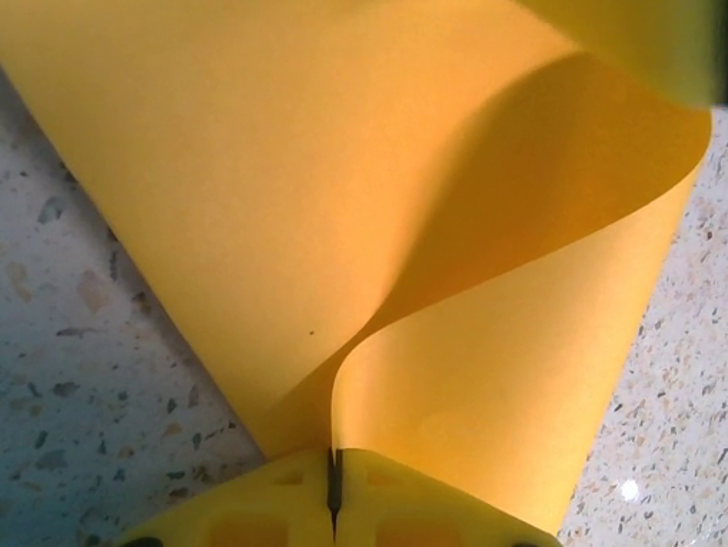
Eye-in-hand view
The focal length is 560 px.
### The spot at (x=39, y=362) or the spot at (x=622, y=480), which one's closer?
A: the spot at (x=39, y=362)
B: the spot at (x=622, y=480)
A

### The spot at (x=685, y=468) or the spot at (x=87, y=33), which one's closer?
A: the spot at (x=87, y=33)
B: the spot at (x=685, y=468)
A

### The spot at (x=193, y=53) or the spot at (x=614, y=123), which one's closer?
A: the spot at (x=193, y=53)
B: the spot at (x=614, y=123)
A

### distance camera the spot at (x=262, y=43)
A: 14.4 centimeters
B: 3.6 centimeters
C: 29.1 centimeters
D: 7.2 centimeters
D

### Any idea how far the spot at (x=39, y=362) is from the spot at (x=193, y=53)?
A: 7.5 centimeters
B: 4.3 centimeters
B

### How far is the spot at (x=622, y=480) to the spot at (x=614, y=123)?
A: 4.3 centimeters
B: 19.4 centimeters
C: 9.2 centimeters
C

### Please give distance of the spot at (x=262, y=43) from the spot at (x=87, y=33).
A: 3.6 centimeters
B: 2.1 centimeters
B

